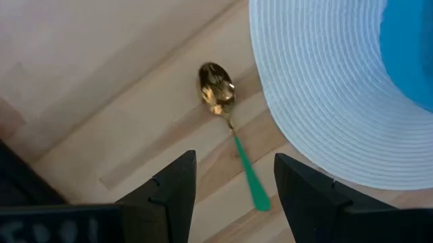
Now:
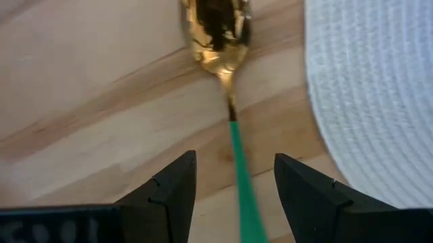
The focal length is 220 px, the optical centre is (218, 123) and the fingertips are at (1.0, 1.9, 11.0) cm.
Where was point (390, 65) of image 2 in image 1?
[307, 91]
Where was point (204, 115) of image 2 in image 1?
[218, 136]
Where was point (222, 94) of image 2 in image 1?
[225, 123]
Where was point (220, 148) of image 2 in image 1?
[231, 151]
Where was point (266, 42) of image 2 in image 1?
[242, 93]
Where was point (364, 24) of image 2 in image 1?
[289, 74]
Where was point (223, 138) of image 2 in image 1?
[231, 146]
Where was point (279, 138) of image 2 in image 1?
[261, 139]
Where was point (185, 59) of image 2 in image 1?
[202, 110]
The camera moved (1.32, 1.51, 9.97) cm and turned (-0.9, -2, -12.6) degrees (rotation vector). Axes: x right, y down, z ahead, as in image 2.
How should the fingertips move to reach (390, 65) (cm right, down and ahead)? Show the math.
Same point in image 1: (307, 91)
Lens distortion: small
Corrected for the turn = (307, 91) rotated by (0.9, 2, 12.6) degrees = (322, 108)
Disparity in x = 322 - 390 = -68 px
Pixels from centre = 322 - 218 = 104 px
Depth = (focal length * move right - pixels from centre * move ahead) / disparity = (220 * 1.32 - 104 * 9.97) / (-68) = (290.4 - 1036.88) / (-68) = -746.48 / (-68) = 11.0 cm
Right of the camera = (x - centre x) * depth / focal length = (390 - 218) * 11.0 / 220 = 8.6 cm
Down from the camera = (y - centre y) * depth / focal length = (65 - 123) * 11.0 / 220 = -2.9 cm
From the fingertips = (right, down, depth) - fingertips = (8.6, -2.9, 11.0) - (1.0, 1.9, 11.0) = (7.6, -4.8, 0.0) cm
Between the fingers? no
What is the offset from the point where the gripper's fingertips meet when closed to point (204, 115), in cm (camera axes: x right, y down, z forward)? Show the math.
Same point in image 1: (218, 136)
Lens distortion: small
Corrected for the turn = (218, 136) rotated by (0.9, 2, 12.6) degrees = (223, 133)
Disparity in x = 223 - 204 = 19 px
Pixels from centre = 223 - 218 = 5 px
Depth = (focal length * move right - pixels from centre * move ahead) / disparity = (220 * 1.32 - 5 * 9.97) / 19 = (290.4 - 49.85) / 19 = 240.55 / 19 = 12.7 cm
Right of the camera = (x - centre x) * depth / focal length = (204 - 218) * 12.7 / 220 = -0.8 cm
Down from the camera = (y - centre y) * depth / focal length = (115 - 123) * 12.7 / 220 = -0.5 cm
From the fingertips = (right, down, depth) - fingertips = (-0.8, -0.5, 12.7) - (1.0, 1.9, 11.0) = (-1.8, -2.4, 1.7) cm
Between the fingers? no
